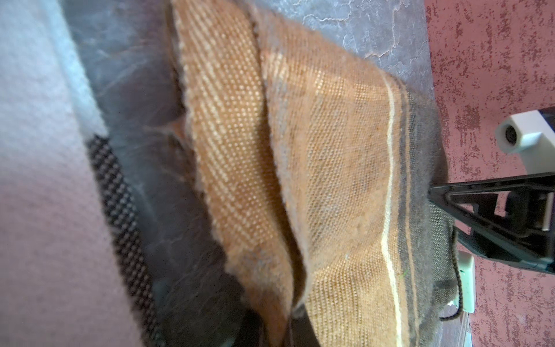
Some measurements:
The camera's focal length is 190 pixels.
(1) What's the camera depth reading for the surface at 159,33?
A: 0.034 m
B: 0.074 m
C: 0.016 m
Solution: B
(2) What's the z-distance of the surface at 415,86 from the camera?
A: 0.262 m
B: 0.127 m
C: 0.062 m
Solution: A
(3) The surface at 425,89 closer than the surface at 227,64?
A: No
B: Yes
Solution: A
(4) What's the camera depth reading for the surface at 484,82?
A: 0.323 m
B: 0.657 m
Solution: A
(5) At what distance from the camera does the surface at 402,232 appear?
A: 0.231 m
B: 0.147 m
Solution: B
(6) The surface at 478,176 — depth?
A: 0.683 m
B: 0.200 m
C: 0.108 m
D: 0.369 m
Solution: D
